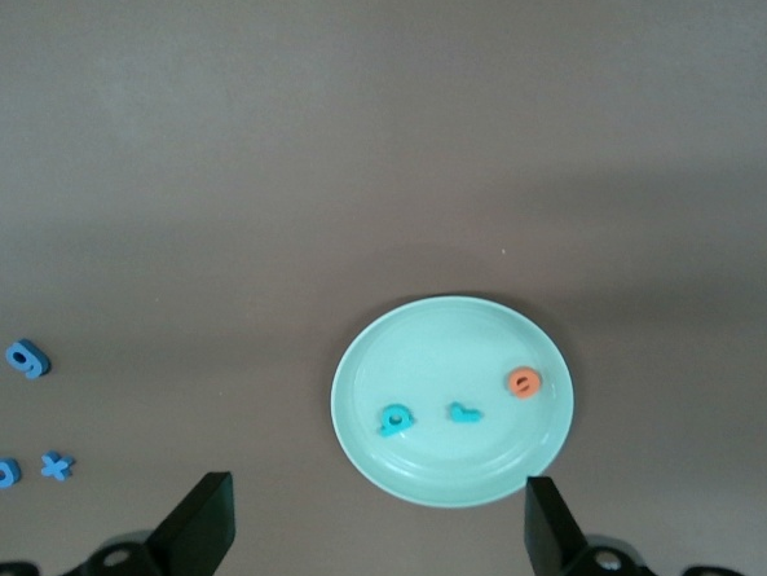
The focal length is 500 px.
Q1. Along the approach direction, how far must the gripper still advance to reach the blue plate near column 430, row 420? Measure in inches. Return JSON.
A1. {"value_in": 10.6}

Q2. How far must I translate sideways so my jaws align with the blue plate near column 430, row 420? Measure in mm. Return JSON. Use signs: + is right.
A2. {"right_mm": 25}

